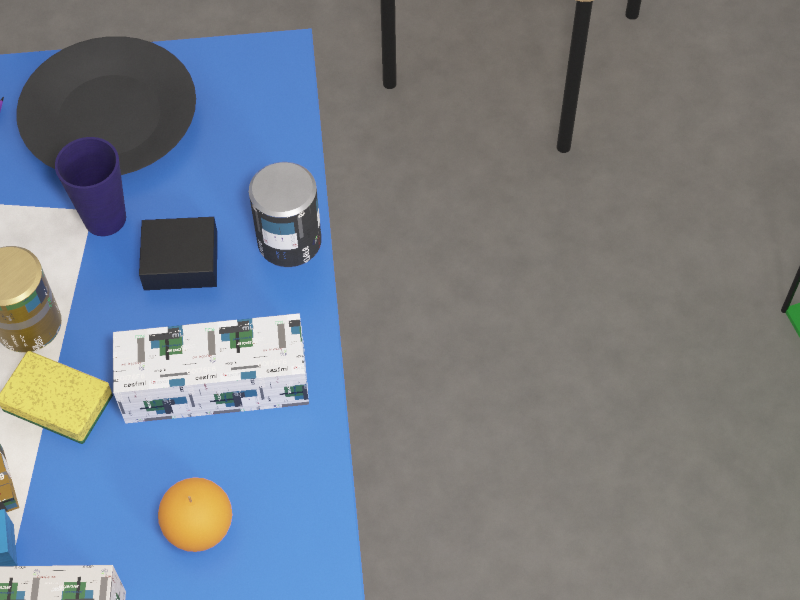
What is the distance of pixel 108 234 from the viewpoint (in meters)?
1.689

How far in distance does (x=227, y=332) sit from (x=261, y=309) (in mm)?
106

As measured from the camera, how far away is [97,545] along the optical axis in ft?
4.912

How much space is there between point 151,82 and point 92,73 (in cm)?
7.6

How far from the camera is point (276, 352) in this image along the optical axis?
1.527 metres

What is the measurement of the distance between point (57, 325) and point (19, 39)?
62.51 inches

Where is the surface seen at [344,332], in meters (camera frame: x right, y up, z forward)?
(-0.101, -0.059, 2.671)

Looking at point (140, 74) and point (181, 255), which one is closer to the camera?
point (181, 255)

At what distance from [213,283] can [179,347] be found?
0.447ft

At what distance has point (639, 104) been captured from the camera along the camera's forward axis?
293.4 centimetres

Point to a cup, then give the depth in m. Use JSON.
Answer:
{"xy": [89, 170], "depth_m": 1.664}

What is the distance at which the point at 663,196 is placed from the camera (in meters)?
2.819

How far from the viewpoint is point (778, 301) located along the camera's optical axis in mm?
2696

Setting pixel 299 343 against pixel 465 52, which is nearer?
pixel 299 343

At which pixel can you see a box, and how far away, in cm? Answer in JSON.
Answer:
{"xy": [209, 368], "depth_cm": 151.8}

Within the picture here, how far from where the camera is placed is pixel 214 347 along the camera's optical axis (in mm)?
1530

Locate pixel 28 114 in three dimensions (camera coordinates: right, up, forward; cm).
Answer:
(-44.8, 22.4, 176.1)

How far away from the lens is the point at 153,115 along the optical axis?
69.92 inches

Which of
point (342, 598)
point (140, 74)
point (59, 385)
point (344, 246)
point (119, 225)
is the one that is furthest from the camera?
point (344, 246)
